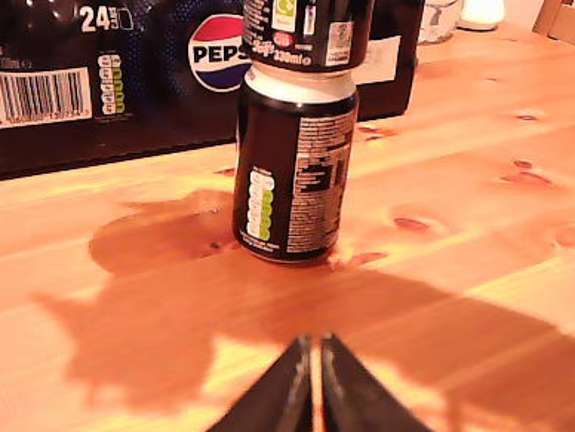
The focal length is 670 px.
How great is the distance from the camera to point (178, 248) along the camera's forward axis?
39.8cm

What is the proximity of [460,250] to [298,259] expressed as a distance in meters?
0.109

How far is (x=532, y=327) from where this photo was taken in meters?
0.366

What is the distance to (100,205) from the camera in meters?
0.431

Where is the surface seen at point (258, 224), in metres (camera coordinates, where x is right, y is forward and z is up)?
(-0.017, 0.382, -0.005)

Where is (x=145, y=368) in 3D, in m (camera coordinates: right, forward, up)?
(-0.066, 0.315, -0.071)

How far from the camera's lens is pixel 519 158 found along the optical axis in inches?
21.73

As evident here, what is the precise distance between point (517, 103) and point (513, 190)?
0.626ft

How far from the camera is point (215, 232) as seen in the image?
417 mm

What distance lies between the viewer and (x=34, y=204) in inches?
16.76

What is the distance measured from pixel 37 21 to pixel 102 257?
0.504 feet

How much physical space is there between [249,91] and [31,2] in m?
0.163

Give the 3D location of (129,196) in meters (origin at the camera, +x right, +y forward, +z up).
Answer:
(-0.104, 0.443, 0.013)

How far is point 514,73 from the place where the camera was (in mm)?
735

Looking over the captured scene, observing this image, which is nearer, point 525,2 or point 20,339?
point 20,339

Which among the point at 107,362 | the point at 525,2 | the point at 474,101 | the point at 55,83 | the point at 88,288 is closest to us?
the point at 107,362

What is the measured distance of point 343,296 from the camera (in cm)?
37.3

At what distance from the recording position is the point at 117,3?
43.4 centimetres

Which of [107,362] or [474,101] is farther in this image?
[474,101]

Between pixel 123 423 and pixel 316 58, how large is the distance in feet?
0.617

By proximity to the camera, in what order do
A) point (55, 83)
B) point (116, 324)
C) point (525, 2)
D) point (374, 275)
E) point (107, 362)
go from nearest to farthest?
point (107, 362) → point (116, 324) → point (374, 275) → point (55, 83) → point (525, 2)

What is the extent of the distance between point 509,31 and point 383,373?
2.244 feet

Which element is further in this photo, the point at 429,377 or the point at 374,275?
the point at 374,275
